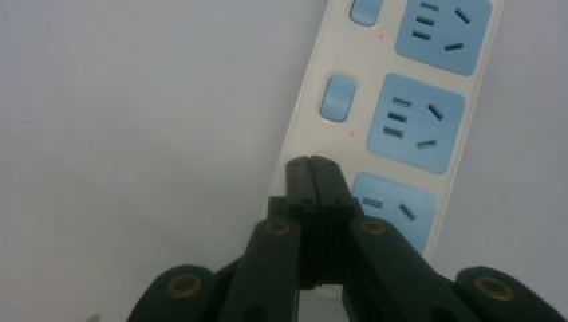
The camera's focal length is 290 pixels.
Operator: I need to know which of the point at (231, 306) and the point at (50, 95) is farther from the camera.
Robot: The point at (50, 95).
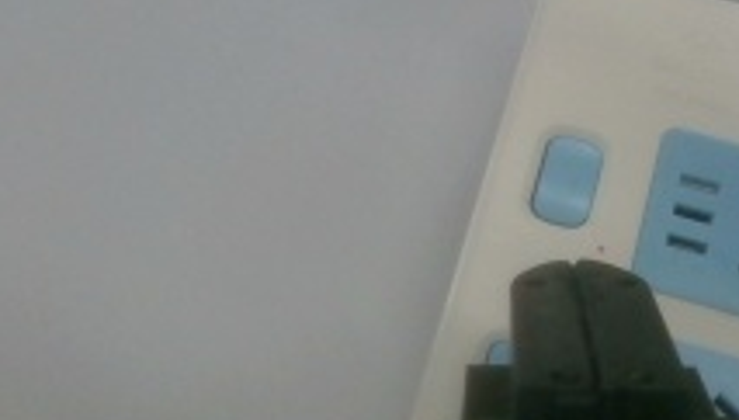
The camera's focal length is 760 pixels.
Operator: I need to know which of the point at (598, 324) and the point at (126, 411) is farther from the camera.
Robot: The point at (126, 411).
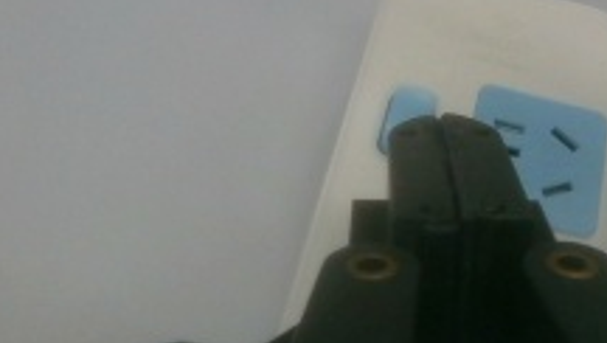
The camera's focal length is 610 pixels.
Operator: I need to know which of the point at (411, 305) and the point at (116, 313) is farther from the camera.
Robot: The point at (116, 313).
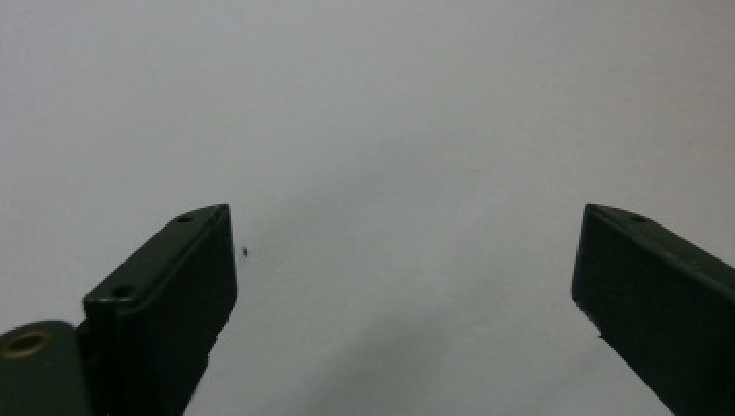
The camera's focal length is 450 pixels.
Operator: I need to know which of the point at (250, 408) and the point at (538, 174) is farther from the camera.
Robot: The point at (538, 174).
